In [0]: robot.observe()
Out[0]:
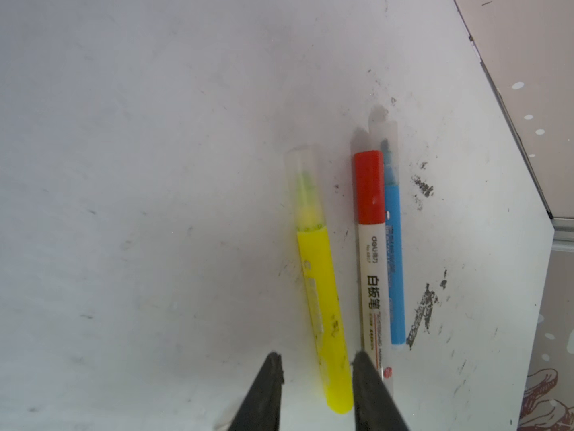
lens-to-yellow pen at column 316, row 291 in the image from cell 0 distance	13.3 centimeters
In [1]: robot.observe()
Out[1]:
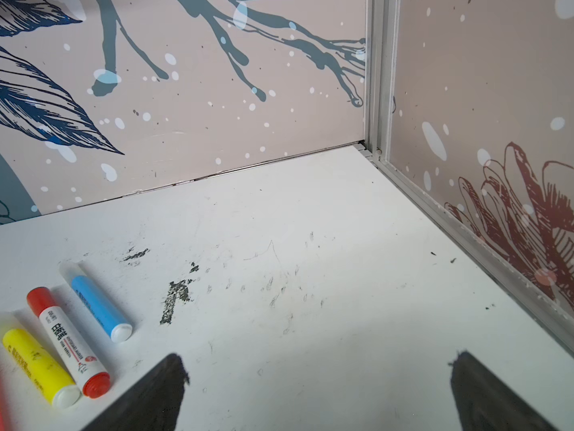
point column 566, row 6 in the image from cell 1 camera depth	17.5 centimeters
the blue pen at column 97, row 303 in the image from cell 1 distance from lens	26.5 centimeters
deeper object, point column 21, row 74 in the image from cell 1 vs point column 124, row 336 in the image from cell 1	point column 21, row 74 in the image from cell 1
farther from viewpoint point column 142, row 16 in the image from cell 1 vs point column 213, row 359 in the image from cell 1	point column 142, row 16 in the image from cell 1
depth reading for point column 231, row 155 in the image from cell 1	48.9 centimeters
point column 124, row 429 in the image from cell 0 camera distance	10.6 centimeters
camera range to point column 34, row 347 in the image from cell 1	24.1 centimeters
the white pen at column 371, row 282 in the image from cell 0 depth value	14.6 centimeters
